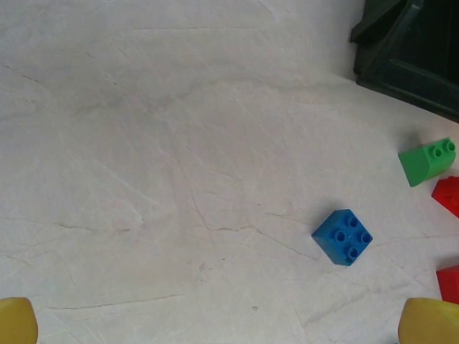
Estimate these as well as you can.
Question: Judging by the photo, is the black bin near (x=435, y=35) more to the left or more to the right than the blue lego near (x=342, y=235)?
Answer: Right

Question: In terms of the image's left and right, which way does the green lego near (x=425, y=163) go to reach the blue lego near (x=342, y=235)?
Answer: Left

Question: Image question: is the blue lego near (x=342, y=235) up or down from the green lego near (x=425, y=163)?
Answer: Down

